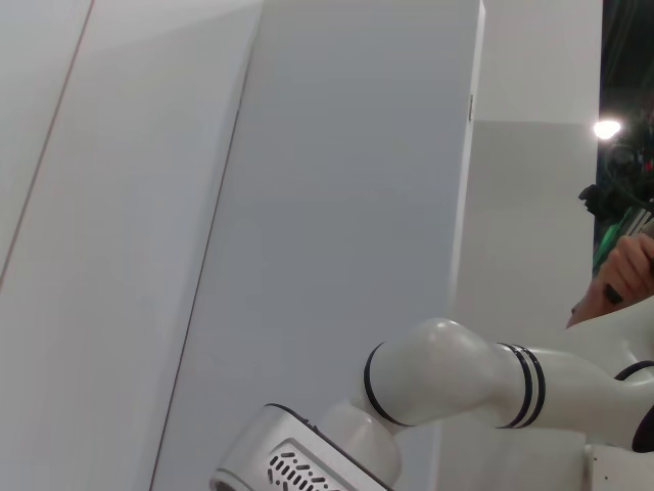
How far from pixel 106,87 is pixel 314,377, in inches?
17.8
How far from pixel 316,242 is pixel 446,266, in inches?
7.5
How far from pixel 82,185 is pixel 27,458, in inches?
11.4
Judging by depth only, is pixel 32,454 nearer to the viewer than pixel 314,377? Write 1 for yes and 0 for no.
1
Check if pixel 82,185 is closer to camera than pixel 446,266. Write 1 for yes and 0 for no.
1
